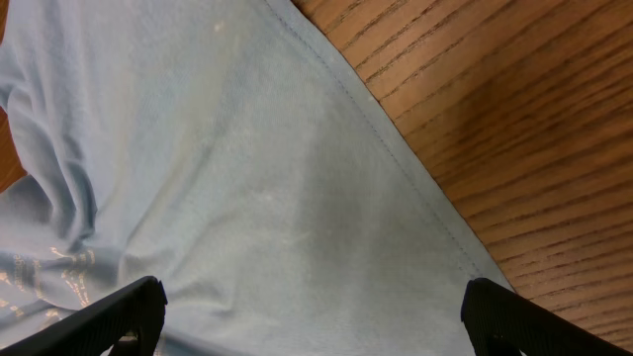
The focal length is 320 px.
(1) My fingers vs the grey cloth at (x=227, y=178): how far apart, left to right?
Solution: left: 2.1in
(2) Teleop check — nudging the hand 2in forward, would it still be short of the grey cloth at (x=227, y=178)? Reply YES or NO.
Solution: YES
